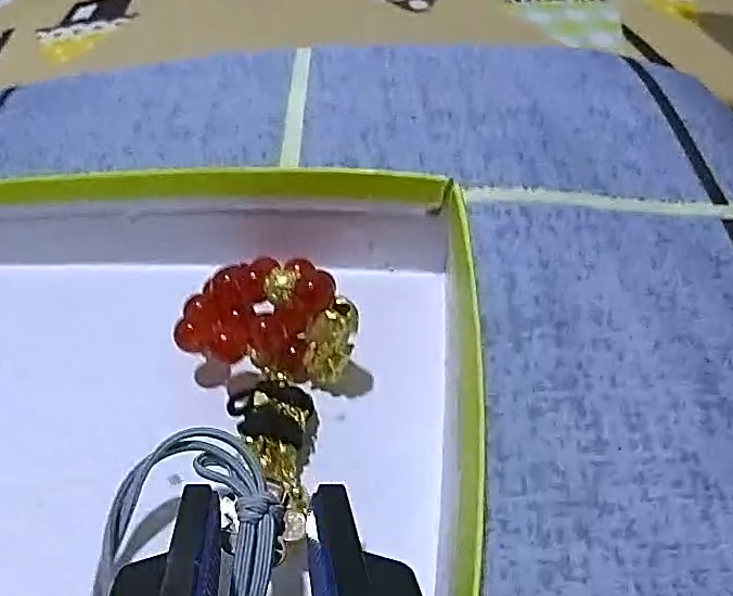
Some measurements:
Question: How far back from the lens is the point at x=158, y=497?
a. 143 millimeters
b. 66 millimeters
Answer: a

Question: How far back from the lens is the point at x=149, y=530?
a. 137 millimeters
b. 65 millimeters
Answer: a

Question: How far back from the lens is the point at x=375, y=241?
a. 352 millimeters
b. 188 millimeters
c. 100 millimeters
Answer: b

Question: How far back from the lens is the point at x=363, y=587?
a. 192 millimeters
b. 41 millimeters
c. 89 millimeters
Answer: c

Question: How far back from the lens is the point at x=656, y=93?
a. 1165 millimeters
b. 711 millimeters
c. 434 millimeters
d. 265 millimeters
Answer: d

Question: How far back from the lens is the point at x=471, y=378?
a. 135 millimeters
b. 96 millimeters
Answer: a

